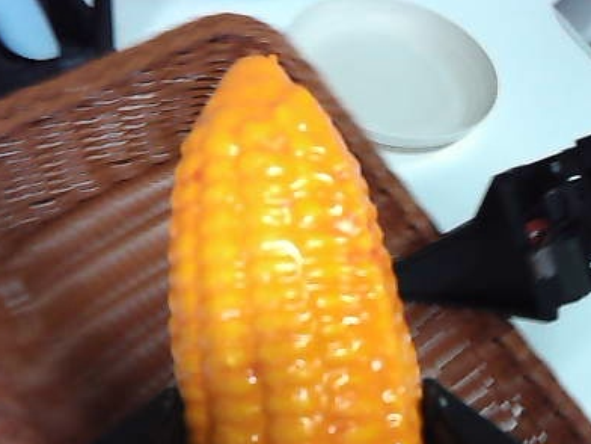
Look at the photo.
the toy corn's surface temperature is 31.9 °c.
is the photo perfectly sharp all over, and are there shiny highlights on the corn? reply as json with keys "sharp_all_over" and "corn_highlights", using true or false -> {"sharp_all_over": false, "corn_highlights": true}
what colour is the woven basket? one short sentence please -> the basket is reddish brown.
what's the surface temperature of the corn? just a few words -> 31.9 °c
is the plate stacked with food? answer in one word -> no
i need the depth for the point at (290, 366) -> I'd estimate 10.8 cm.
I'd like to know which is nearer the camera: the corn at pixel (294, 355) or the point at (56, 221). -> The corn at pixel (294, 355), by the look of it.
